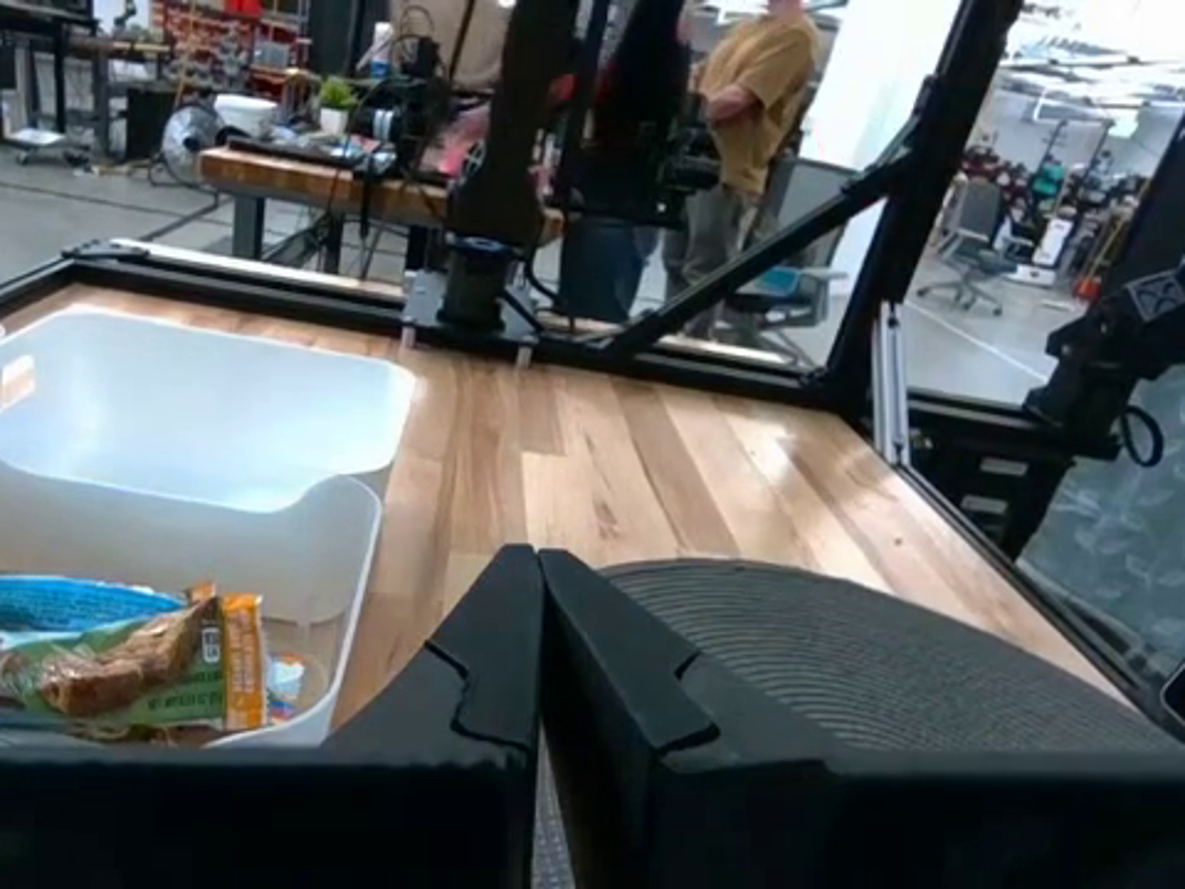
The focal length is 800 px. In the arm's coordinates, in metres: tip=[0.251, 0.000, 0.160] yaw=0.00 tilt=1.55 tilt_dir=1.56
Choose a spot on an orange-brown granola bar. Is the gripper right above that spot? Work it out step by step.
Orange-brown granola bar: at (25, 680)
Spot straight below the gripper: below the picture
Gap right in the picture ≈ -0.125 m
Gap up in the picture ≈ 0.095 m
Picture right, in the arm's axes = (cos(yaw), sin(yaw)) = (cos(0.00), sin(0.00)) = (1.000, 0.000)
Picture up, in the arm's axes = (-sin(yaw), cos(yaw)) = (0.000, 1.000)
Move = gap right × picture right + gap up × picture up = -0.125 × (1.000, 0.000) + 0.095 × (0.000, 1.000) = (-0.125, 0.095) m
Goal = tip + move = (0.251, 0.000) + (-0.125, 0.095) = (0.126, 0.095) m
Distance to move = √((-0.125)² + 0.095²) = 0.157 m
Lined up (within 0.02 m)? 0.157 ≥ 0.02, so no
